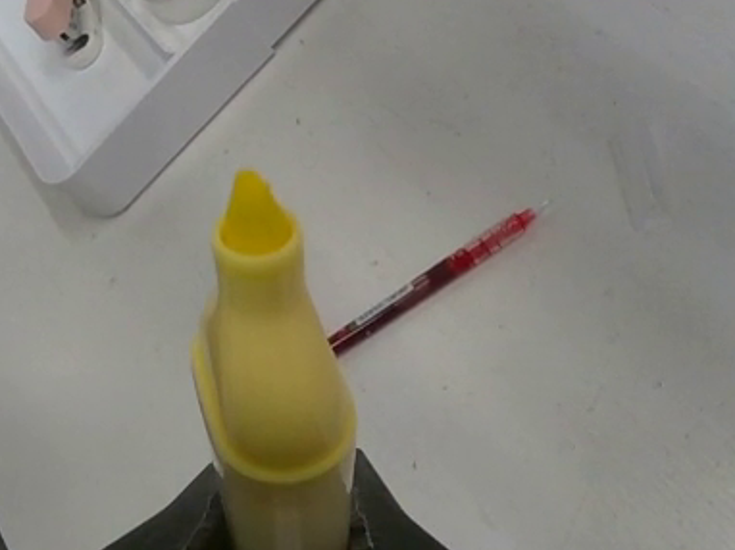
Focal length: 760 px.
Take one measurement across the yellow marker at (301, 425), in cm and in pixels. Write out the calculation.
Actual span ≈ 1.5 cm
Edge pixels: (212, 446), (354, 413)
Span in pixels = √((354 − 212)² + (446 − 413)²) = 146 px
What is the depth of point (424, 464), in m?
0.314
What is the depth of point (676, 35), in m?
0.309
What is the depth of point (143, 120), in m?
0.384
